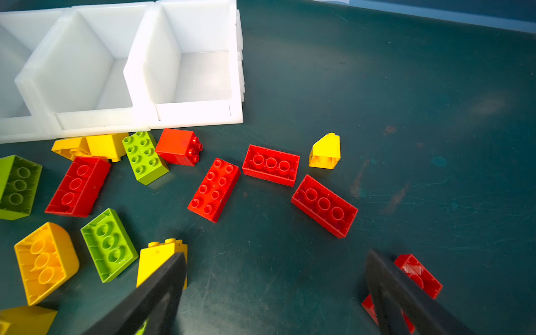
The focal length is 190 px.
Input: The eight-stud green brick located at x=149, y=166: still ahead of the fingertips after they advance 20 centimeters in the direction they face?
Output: no
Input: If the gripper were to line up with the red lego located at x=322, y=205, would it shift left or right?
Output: Right.
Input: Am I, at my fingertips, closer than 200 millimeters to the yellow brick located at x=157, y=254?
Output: yes
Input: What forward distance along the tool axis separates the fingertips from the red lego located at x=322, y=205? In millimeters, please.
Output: Roughly 101 millimeters ahead of the tips.
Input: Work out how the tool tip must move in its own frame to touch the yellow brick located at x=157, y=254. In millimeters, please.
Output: Measured from the fingertips in the gripper's own frame, the yellow brick located at x=157, y=254 lies 104 millimeters left, 71 millimeters down and 59 millimeters forward.
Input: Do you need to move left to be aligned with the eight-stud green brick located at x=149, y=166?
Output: yes
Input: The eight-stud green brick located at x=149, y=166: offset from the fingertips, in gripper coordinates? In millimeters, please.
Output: Move 144 millimeters left, 28 millimeters down and 140 millimeters forward.
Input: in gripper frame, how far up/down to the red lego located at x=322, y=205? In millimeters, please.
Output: The gripper's vertical error to the red lego located at x=322, y=205, expressed in its own frame, is 53 millimeters down.
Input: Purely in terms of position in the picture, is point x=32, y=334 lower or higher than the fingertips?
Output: In the picture, point x=32, y=334 appears lower than the fingertips.
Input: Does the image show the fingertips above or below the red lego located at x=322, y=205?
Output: The fingertips appear below the red lego located at x=322, y=205 in the image.
